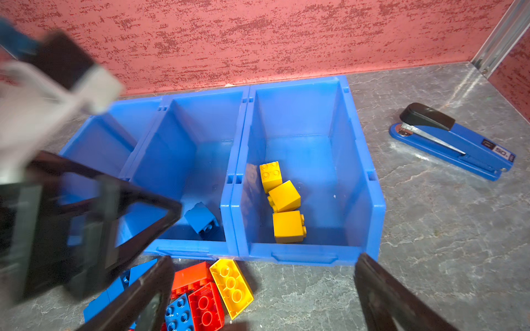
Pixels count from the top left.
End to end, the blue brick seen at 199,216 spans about 49 mm.
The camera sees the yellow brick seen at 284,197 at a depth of 277 mm.
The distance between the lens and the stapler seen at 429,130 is 296 mm.
